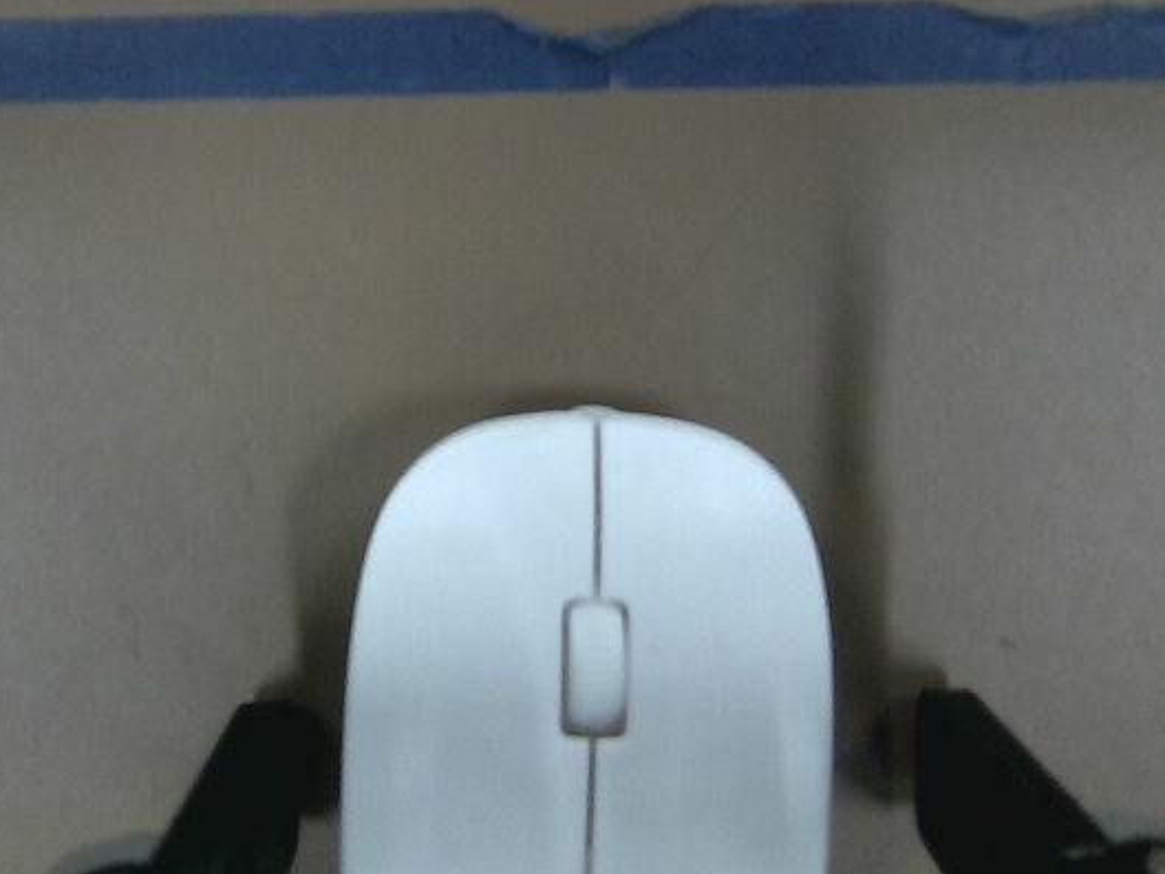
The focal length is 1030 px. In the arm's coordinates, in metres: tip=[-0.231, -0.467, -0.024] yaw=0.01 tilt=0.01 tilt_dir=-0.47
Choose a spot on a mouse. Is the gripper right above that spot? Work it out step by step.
Mouse: pixel (590, 658)
Where the gripper would land: (598, 718)
Offset right in the image ≈ -0.004 m
Offset up in the image ≈ 0.025 m
Image right, in the arm's axes = (cos(yaw), sin(yaw)) = (cos(0.01), sin(0.01)) = (1.000, 0.010)
Image up, in the arm's axes = (-sin(yaw), cos(yaw)) = (-0.010, 1.000)
Move = offset right · image right + offset up · image up = -0.004 · (1.000, 0.010) + 0.025 · (-0.010, 1.000) = (-0.004, 0.025) m
New position = tip + move = (-0.231, -0.467) + (-0.004, 0.025) = (-0.235, -0.442) m
Length of the move = √((-0.004)² + 0.025²) = 0.025 m
Lined up (within 0.02 m)? 0.025 ≥ 0.02, so no
